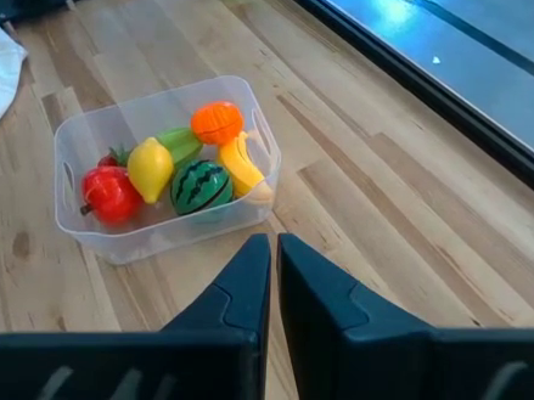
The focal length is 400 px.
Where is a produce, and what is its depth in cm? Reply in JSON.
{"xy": [150, 163], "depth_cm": 37.1}
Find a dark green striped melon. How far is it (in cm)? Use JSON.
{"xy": [201, 187], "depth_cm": 36.5}
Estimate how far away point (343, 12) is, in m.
0.588
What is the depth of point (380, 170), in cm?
42.4
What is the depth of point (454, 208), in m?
0.387
